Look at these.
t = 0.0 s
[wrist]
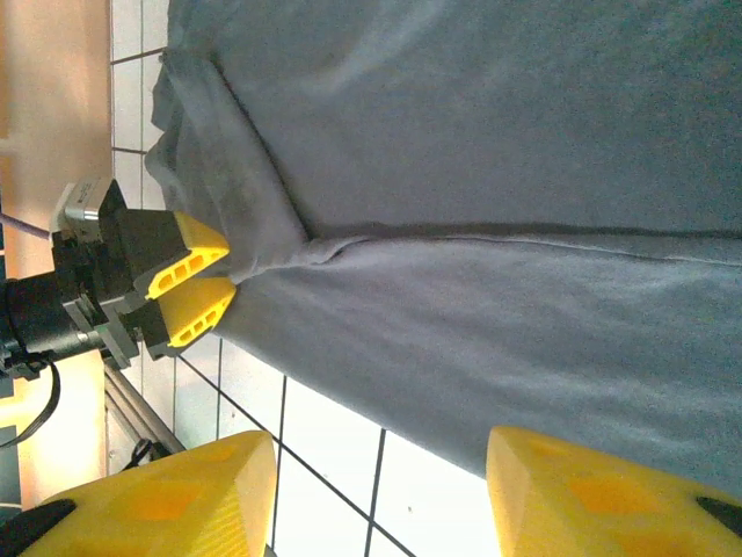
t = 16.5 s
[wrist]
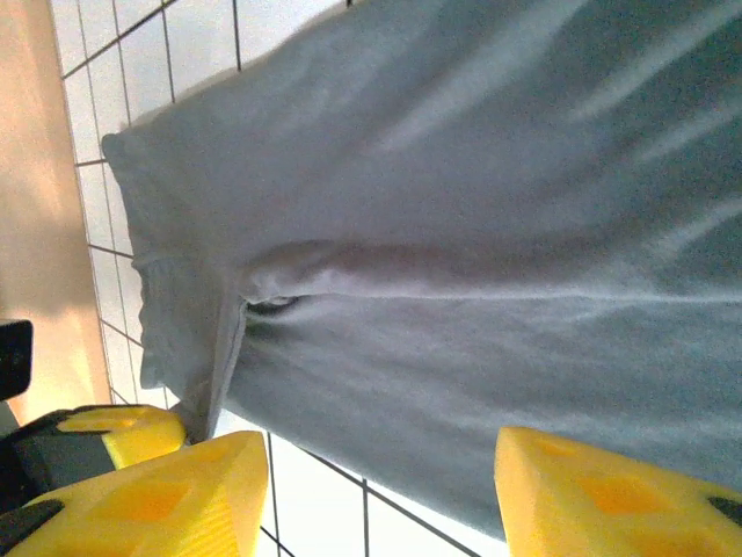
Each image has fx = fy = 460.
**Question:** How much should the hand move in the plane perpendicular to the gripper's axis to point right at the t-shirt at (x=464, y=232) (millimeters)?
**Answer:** 35 to the right, then 9 up

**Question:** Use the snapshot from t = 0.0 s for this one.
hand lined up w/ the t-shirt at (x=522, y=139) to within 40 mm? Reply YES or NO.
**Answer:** NO.

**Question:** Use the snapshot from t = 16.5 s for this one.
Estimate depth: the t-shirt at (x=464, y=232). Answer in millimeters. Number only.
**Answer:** 183

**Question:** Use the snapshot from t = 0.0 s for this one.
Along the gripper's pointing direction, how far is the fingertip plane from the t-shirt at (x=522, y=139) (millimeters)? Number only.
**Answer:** 128

